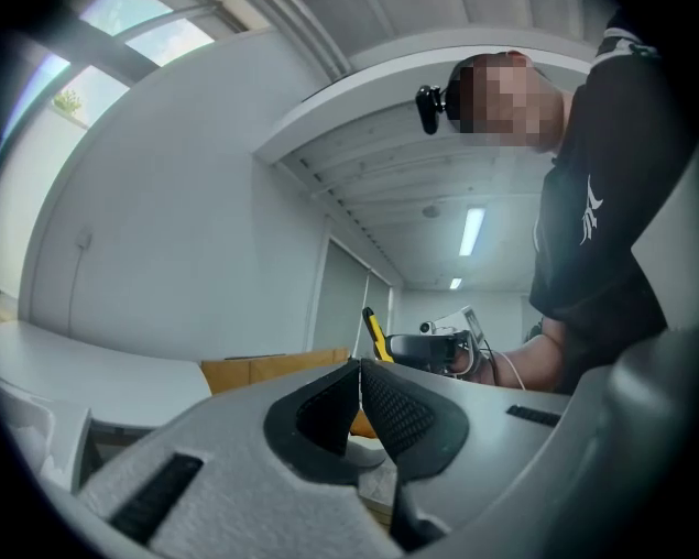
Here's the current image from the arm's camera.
Give me the range from the camera to the spot at <375, 254>. Answer in centimetres. 321 centimetres
distance from camera to the spot at <391, 308>, in centimetres? 455 centimetres
Along the viewing direction, how far away is the spot at <474, 289>, in centimetres? 410 centimetres
For the spot at <502, 276> and the spot at <367, 193>, how much farther from the camera is the first, in centimetres? 129 centimetres
is the camera less than 540 centimetres away from the spot at <415, 269>
Write 1 for yes and 0 for no. 1
If I'm looking through this camera, how far away is the spot at <414, 252>, in centimetres? 311 centimetres
how far away is the spot at <414, 252> from the spot at <415, 269>
Answer in centimetres. 85 centimetres
How far apart, point to point, are the spot at <391, 308> and the spot at <367, 193>, in centimetres? 339 centimetres
